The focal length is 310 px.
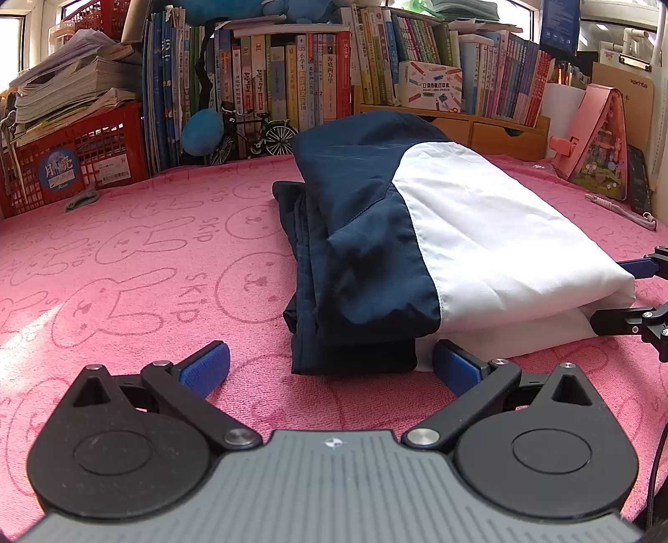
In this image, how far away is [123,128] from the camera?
38.1 centimetres

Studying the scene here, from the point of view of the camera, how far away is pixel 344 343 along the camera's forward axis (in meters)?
0.119

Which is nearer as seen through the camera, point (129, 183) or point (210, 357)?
point (210, 357)

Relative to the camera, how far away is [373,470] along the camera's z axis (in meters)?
0.052

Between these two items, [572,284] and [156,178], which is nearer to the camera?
[572,284]

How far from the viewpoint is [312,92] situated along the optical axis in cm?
49.2

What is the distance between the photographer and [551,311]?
0.441 ft

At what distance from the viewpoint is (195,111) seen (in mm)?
427

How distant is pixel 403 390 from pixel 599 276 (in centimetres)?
13.8

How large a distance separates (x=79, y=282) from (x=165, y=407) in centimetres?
21.5

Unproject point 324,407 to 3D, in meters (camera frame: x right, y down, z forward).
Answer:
(-0.004, 0.062, 0.131)

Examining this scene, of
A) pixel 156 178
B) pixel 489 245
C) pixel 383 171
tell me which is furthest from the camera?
pixel 156 178

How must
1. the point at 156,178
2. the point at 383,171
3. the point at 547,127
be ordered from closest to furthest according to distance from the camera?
1. the point at 383,171
2. the point at 156,178
3. the point at 547,127

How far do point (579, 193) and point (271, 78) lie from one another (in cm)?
61.5

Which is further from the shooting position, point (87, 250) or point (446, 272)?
point (87, 250)

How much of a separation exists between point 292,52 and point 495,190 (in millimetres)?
456

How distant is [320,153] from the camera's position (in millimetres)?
227

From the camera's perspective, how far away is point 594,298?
0.450ft

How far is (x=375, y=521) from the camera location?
0.039 meters

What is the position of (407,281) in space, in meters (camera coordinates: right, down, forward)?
(0.032, 0.005, 0.132)

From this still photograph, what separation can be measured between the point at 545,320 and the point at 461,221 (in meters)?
0.078

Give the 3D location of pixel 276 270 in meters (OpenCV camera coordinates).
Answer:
(-0.040, 0.000, 0.221)

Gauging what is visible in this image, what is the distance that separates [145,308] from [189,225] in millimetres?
126
